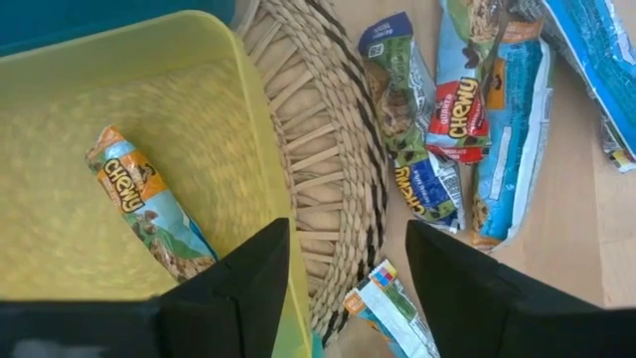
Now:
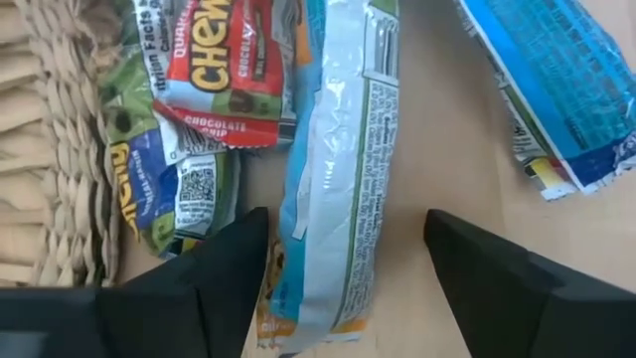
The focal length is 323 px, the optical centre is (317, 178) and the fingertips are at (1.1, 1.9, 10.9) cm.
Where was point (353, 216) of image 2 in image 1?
[529, 187]
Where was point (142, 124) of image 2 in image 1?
[419, 156]
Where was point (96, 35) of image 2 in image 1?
[394, 113]
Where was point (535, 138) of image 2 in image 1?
[619, 144]
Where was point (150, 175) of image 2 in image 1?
[426, 182]
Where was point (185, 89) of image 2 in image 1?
[445, 138]
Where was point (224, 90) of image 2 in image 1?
[463, 137]
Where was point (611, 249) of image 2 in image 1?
out of view
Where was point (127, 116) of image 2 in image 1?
[412, 154]
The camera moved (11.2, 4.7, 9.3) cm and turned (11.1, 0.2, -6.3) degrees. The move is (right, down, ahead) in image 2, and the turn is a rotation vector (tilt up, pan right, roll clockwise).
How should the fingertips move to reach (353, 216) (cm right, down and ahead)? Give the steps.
Match in image 1: (529, 187)
Lens distortion: small
With the camera's turn undone = (529, 187) rotated by (-11.1, -0.2, 6.3) degrees = (528, 275)
Shift in x = 528 − 353 = 175 px
Pixels from centre = 528 − 317 = 211 px
Depth = (focal length × move right − pixels from centre × move ahead) / shift = (323 × 11.2 − 211 × 9.3) / 175 = (3617.6 − 1962.3) / 175 = 1655.3 / 175 = 9.5 cm
Right of the camera = (x − centre x) × depth / focal length = (353 − 317) × 9.5 / 323 = 1.1 cm
Down from the camera = (y − centre y) × depth / focal length = (216 − 178) × 9.5 / 323 = 1.1 cm
From the fingertips = (right, down, depth) − fingertips = (1.1, 1.1, 9.5) − (1.1, 1.9, 10.9) = (0.0, -0.8, -1.4) cm
Would the fingertips close on that exact spot? maybe
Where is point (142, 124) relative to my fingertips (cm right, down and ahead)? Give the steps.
Match in image 1: (419, 156)
Lens distortion: small
With the camera's turn undone = (419, 156) rotated by (-11.1, -0.2, 6.3) degrees = (417, 230)
Shift in x = 417 − 142 = 275 px
Pixels from centre = 417 − 317 = 100 px
Depth = (focal length × move right − pixels from centre × move ahead) / shift = (323 × 11.2 − 100 × 9.3) / 275 = (3617.6 − 930) / 275 = 2687.6 / 275 = 9.8 cm
Right of the camera = (x − centre x) × depth / focal length = (142 − 317) × 9.8 / 323 = -5.3 cm
Down from the camera = (y − centre y) × depth / focal length = (124 − 178) × 9.8 / 323 = -1.6 cm
From the fingertips = (right, down, depth) − fingertips = (-5.3, -1.6, 9.8) − (1.1, 1.9, 10.9) = (-6.4, -3.5, -1.1) cm
Would the fingertips close on that exact spot? no
